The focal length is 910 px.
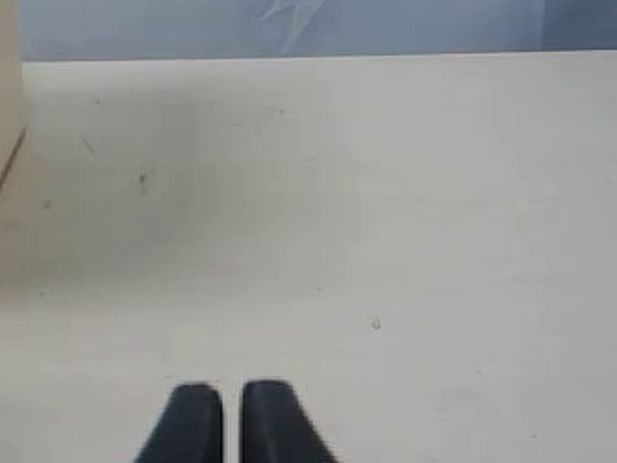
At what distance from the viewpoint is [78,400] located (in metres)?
0.38

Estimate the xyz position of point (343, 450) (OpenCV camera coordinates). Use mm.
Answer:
(13, 85, 359)

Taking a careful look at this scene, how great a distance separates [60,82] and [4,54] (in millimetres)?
132

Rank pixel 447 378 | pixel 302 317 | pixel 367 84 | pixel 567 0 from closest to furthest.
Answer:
1. pixel 447 378
2. pixel 302 317
3. pixel 367 84
4. pixel 567 0

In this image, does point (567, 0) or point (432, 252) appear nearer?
point (432, 252)

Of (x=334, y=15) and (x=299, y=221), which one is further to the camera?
(x=334, y=15)

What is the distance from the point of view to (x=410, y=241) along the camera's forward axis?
1.565 ft

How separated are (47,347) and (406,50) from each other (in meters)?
0.47

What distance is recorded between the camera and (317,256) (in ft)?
1.53

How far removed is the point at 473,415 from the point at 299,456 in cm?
29.2

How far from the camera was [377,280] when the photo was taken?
1.472ft

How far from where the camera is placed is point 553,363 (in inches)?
15.84

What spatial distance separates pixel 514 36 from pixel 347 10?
0.450 feet

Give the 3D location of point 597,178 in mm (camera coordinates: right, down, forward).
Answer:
(161, -30, 531)

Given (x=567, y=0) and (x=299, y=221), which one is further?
(x=567, y=0)

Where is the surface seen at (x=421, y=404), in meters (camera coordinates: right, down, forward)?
(0.045, 0.070, 0.380)

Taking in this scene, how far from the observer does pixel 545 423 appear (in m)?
0.37

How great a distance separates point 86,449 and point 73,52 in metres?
0.52

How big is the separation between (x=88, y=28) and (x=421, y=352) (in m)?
0.50

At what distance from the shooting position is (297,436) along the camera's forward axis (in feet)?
0.33

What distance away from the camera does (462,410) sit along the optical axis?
0.38 m

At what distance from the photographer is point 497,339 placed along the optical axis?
0.41 m

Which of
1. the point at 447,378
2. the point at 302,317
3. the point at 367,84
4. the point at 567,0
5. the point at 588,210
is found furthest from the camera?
the point at 567,0
